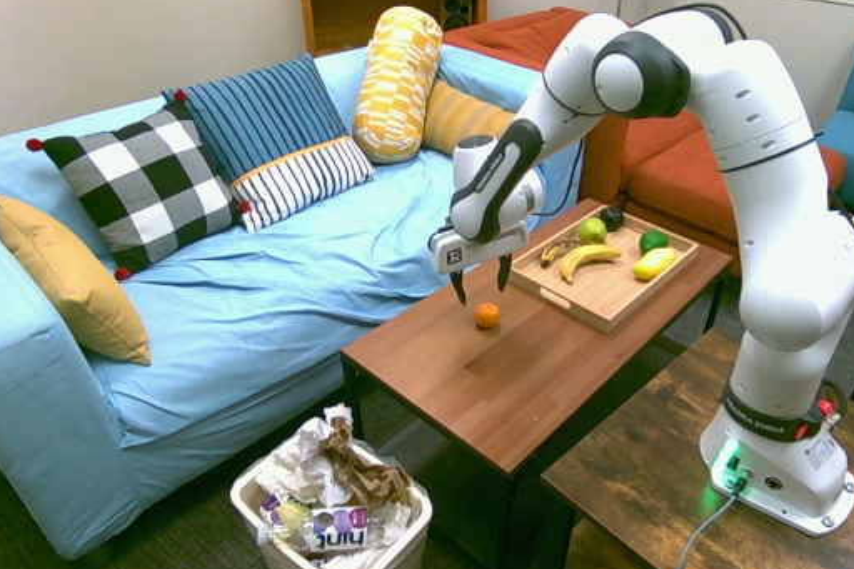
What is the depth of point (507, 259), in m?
1.335
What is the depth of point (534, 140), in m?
0.954
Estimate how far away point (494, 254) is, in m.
1.303
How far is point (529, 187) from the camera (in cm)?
112.5
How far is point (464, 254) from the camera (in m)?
1.270
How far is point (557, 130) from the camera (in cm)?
95.0
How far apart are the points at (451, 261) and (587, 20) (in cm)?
53.7
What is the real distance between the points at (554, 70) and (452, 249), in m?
0.441
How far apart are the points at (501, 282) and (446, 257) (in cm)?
16.4
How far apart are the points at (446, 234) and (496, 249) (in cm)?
11.3
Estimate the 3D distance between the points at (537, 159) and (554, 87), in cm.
10.9
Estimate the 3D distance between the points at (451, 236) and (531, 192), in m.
0.198
